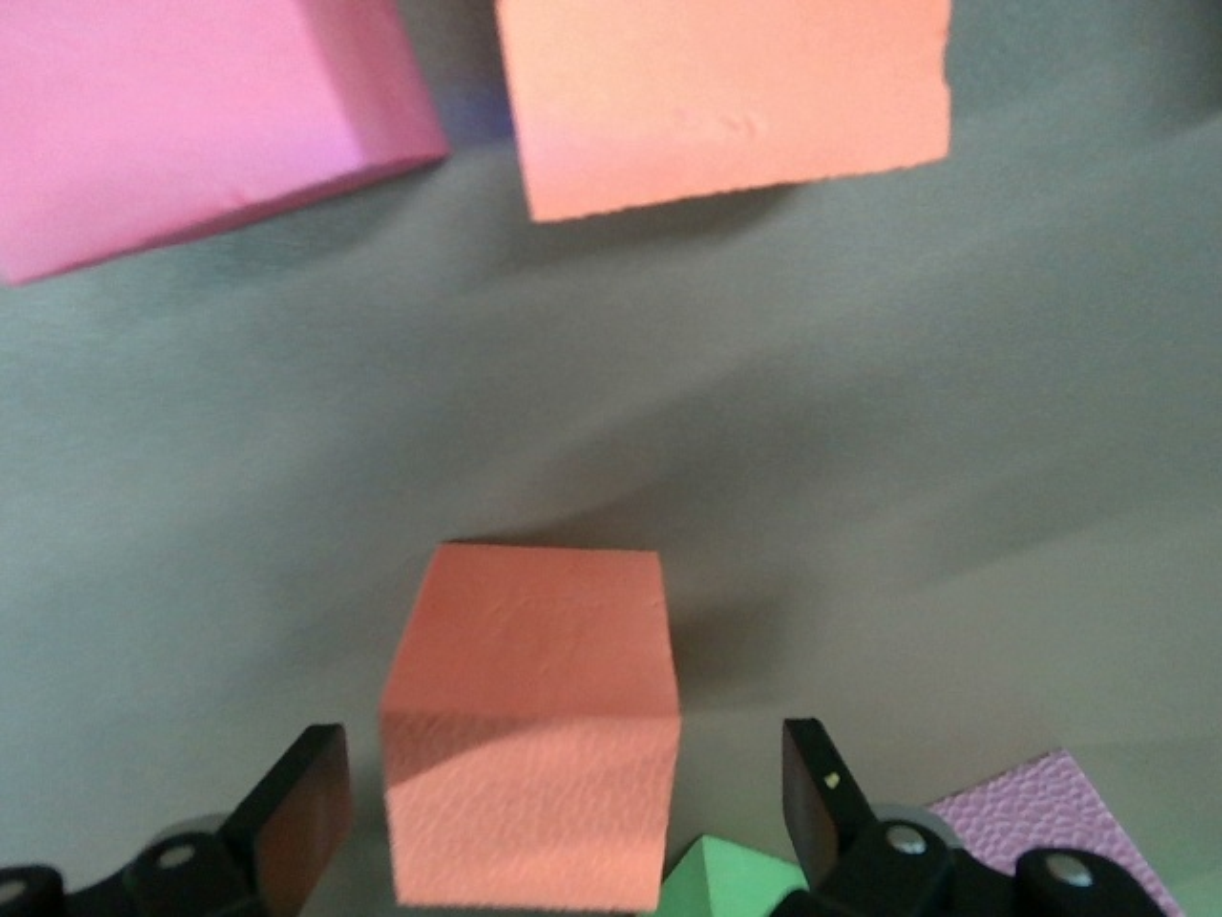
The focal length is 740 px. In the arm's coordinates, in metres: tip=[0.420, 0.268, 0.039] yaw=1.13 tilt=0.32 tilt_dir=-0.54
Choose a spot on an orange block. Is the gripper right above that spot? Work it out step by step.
Orange block: at (531, 696)
Where the gripper would land: (566, 730)
Error right in the image ≈ -0.006 m
Error up in the image ≈ 0.018 m
Image right, in the arm's axes = (cos(yaw), sin(yaw)) = (cos(1.13), sin(1.13)) = (0.427, 0.904)
Image up, in the arm's axes = (-sin(yaw), cos(yaw)) = (-0.904, 0.427)
Move = error right * image right + error up * image up = -0.006 * (0.427, 0.904) + 0.018 * (-0.904, 0.427) = (-0.019, 0.002) m
New position = tip + move = (0.420, 0.268) + (-0.019, 0.002) = (0.401, 0.270) m
Distance to move = sqrt((-0.019)^2 + 0.002^2) = 0.019 m
Lined up (within 0.02 m)? 0.019 < 0.02, so yes
